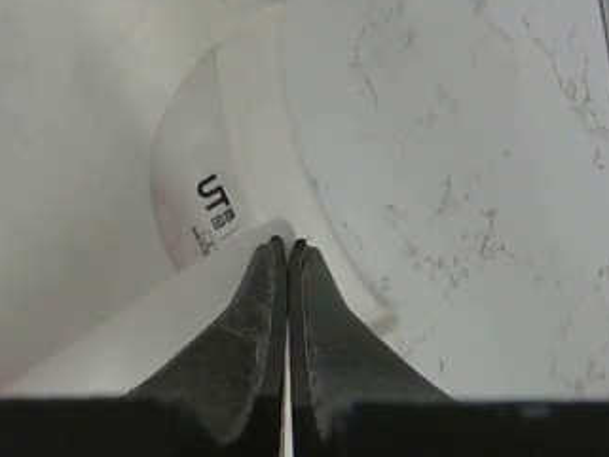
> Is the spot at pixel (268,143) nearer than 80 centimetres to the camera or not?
Yes
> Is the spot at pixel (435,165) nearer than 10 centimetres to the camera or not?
No
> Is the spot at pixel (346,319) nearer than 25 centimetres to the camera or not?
Yes
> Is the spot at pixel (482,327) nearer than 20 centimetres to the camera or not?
No
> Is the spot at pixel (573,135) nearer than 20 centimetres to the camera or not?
No
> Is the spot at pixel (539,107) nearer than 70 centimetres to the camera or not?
Yes
